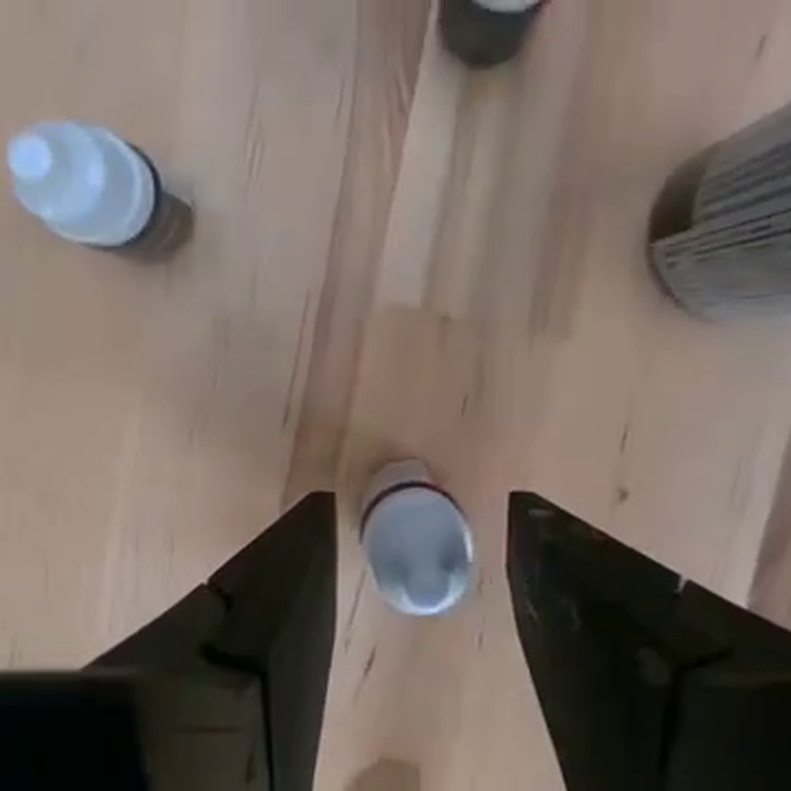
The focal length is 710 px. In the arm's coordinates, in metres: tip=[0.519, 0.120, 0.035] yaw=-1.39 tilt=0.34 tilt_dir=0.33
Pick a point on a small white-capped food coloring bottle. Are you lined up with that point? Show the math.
Small white-capped food coloring bottle: pixel (414, 541)
Where the gripper would land: (429, 516)
Gap right in the picture ≈ -0.003 m
Gap up in the picture ≈ -0.004 m
Picture right, in the arm's axes = (cos(yaw), sin(yaw)) = (cos(-1.39), sin(-1.39)) = (0.180, -0.984)
Picture up, in the arm's axes = (-sin(yaw), cos(yaw)) = (0.984, 0.180)
Move = gap right × picture right + gap up × picture up = -0.003 × (0.180, -0.984) + (-0.004) × (0.984, 0.180) = (-0.004, 0.002) m
New position = tip + move = (0.519, 0.120) + (-0.004, 0.002) = (0.515, 0.122) m
Length of the move = √((-0.004)² + 0.002²) = 0.004 m
Lined up (within 0.02 m)? 0.004 < 0.02, so yes
